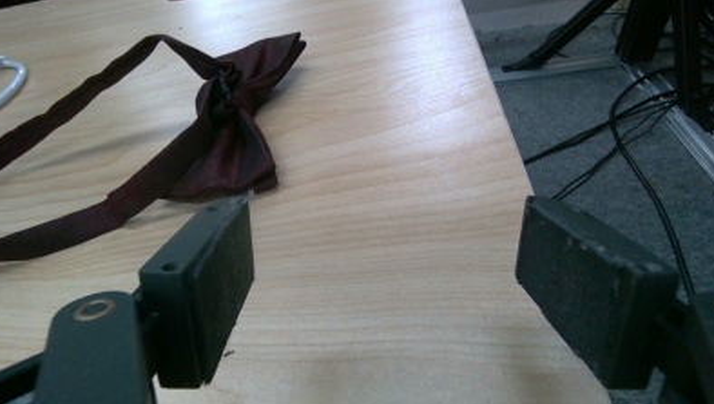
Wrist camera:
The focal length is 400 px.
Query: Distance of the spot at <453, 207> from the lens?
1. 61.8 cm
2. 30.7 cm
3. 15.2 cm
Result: 3. 15.2 cm
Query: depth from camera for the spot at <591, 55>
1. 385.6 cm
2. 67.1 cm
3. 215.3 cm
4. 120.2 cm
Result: 4. 120.2 cm
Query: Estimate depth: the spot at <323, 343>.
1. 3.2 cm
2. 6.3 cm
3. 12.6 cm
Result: 3. 12.6 cm
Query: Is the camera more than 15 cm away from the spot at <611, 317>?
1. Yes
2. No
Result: 2. No
